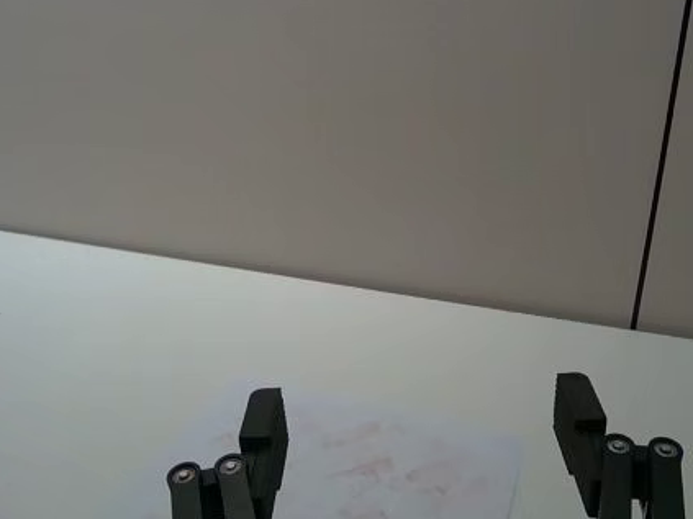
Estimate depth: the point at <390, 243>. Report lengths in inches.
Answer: Maybe 22.1 in.
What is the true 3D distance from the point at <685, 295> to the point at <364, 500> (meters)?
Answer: The distance is about 0.305 m.
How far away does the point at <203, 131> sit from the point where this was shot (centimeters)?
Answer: I'd estimate 58.3 cm.
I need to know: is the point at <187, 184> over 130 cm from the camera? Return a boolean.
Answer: false
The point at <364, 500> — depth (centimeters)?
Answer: It's about 36.4 cm away.
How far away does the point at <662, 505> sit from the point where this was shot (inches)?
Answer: Roughly 5.1 in.
